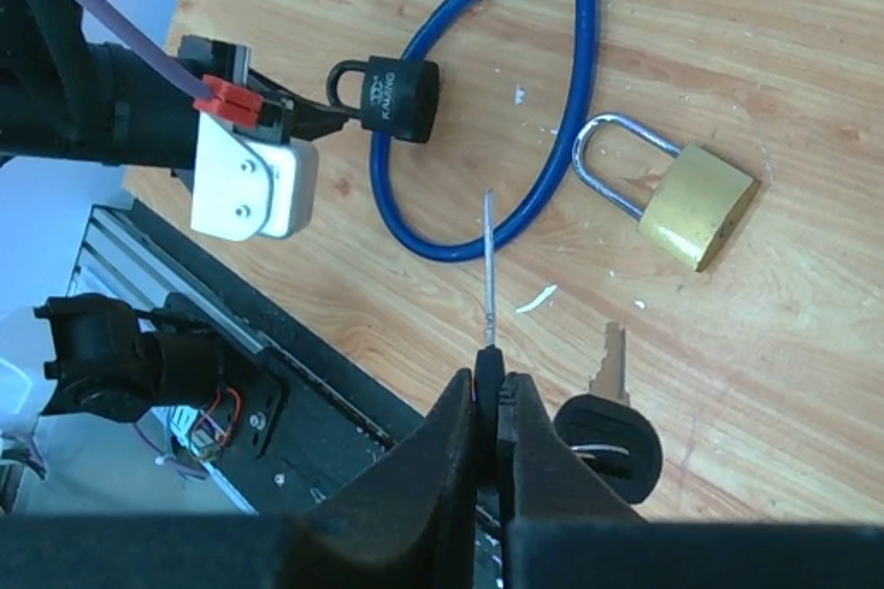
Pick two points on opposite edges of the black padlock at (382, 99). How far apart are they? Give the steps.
Physical span ≈ 5.0 cm
Edge pixels: (380, 131), (386, 57)
Span in pixels = √((386 - 380)² + (131 - 57)²) = 74 px
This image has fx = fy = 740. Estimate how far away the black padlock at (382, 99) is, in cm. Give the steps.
Distance = focal length × physical span / span in pixels = 740 × 5.0 / 74 = 50.0 cm
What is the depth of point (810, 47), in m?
0.38
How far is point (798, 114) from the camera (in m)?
0.38
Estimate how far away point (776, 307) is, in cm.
38.1
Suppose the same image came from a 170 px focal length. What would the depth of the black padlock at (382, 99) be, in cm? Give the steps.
Distance = focal length × physical span / span in pixels = 170 × 5.0 / 74 = 11.5 cm
